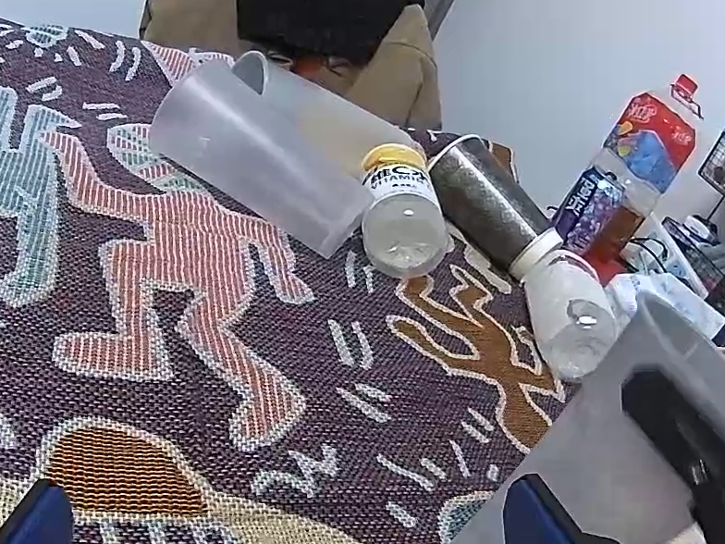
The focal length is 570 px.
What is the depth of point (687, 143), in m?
0.598
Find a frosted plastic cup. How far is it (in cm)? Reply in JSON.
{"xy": [216, 128], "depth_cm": 37.7}
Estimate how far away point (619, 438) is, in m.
0.167
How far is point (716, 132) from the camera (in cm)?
87.4
